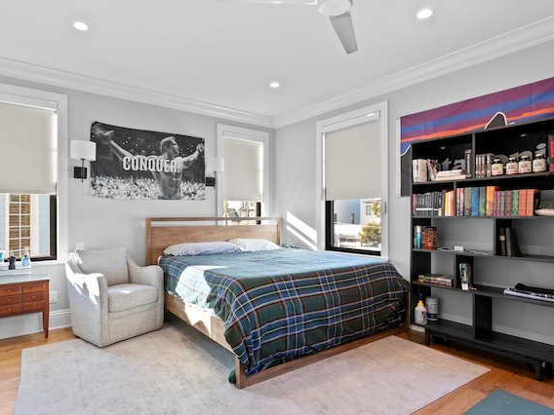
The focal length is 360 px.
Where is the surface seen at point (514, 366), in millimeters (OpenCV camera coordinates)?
(1852, 1246, 2883)

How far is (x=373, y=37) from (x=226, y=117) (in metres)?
2.52

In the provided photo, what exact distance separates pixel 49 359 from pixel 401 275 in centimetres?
336

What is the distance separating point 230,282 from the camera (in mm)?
2664

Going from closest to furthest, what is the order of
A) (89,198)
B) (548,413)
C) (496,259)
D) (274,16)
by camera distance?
(548,413), (274,16), (496,259), (89,198)

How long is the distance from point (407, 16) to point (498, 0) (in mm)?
585

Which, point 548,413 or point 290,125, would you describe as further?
point 290,125

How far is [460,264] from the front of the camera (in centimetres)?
322

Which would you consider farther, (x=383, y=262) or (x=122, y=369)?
(x=383, y=262)

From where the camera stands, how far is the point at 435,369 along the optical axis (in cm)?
280

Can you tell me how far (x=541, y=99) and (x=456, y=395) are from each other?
2.33 meters

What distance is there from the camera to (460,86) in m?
3.45

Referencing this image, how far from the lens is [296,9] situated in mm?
2597

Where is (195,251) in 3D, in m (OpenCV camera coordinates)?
(-0.94, 0.51, 4.12)

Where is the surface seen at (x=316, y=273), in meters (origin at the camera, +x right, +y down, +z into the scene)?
(0.33, 0.55, 3.03)

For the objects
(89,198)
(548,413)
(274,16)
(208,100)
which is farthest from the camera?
(208,100)

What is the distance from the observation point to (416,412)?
221cm

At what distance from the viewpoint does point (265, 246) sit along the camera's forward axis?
185 inches

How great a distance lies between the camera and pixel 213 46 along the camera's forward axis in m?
3.15

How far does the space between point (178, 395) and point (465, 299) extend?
2.67 m

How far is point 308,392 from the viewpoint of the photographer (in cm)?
243

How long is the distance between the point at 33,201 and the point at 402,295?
3.93 metres

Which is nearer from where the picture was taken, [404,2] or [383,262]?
[404,2]
